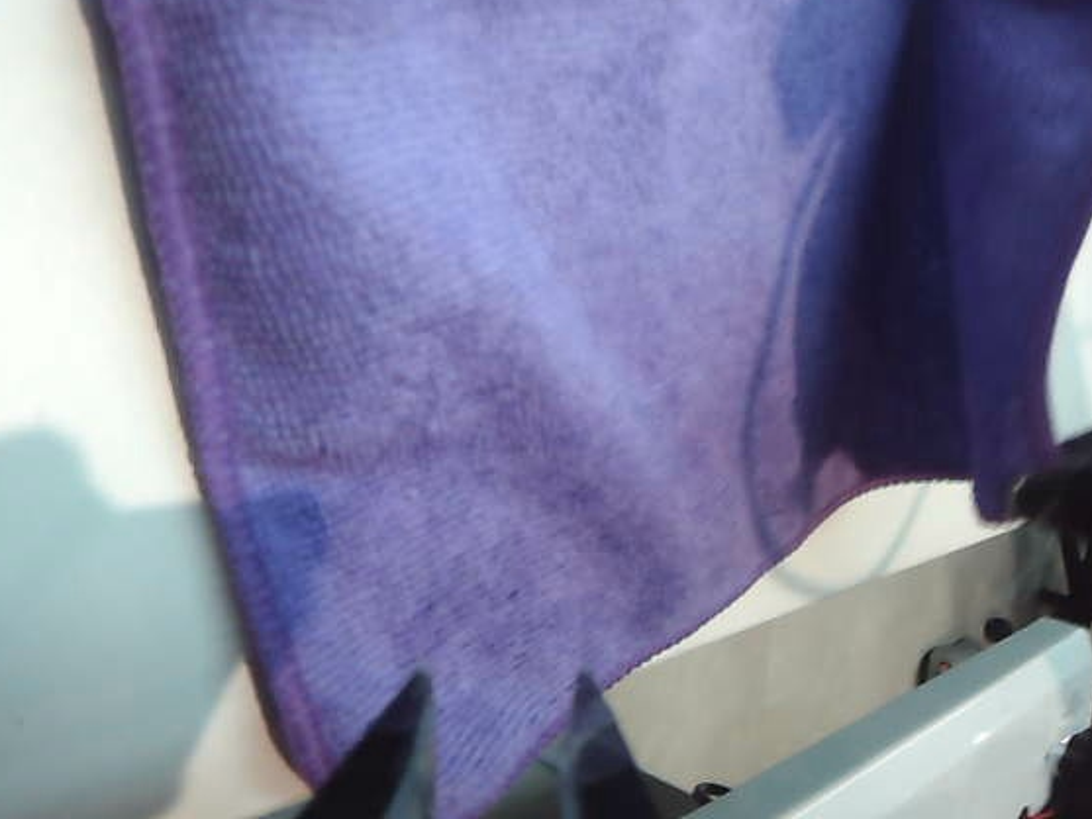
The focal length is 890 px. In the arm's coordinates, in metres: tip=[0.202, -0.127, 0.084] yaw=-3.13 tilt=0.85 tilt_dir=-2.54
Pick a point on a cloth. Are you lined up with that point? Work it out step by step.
Cloth: at (604, 222)
Going straight down, the gripper lands at: (255, 565)
Gap right in the image ≈ 0.072 m
Gap up in the image ≈ 0.058 m
Image right, in the arm's axes = (cos(yaw), sin(yaw)) = (cos(-3.13), sin(-3.13)) = (-1.000, -0.012)
Image up, in the arm's axes = (-sin(yaw), cos(yaw)) = (0.012, -1.000)
Move = gap right × image right + gap up × image up = 0.072 × (-1.000, -0.012) + 0.058 × (0.012, -1.000) = (-0.071, -0.059) m
Goal = tip + move = (0.202, -0.127) + (-0.071, -0.059) = (0.131, -0.186) m
Distance to move = √((-0.071)² + (-0.059)²) = 0.092 m
Lined up (within 0.02 m)? 0.092 ≥ 0.02, so no
